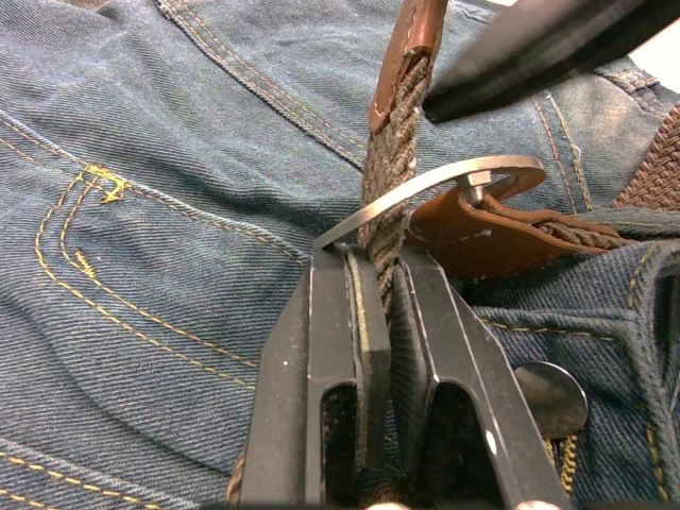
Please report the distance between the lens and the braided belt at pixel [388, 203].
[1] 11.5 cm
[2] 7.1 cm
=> [2]
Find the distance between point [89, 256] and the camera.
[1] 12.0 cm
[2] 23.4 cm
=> [1]
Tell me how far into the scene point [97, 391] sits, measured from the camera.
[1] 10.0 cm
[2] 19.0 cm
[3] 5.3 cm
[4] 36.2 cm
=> [1]
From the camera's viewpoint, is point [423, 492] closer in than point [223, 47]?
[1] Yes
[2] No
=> [1]
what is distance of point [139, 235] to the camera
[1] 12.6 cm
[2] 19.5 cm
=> [1]
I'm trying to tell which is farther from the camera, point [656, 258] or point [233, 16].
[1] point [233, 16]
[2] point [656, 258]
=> [1]
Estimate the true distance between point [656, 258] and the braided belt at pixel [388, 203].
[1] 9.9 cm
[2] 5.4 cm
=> [2]
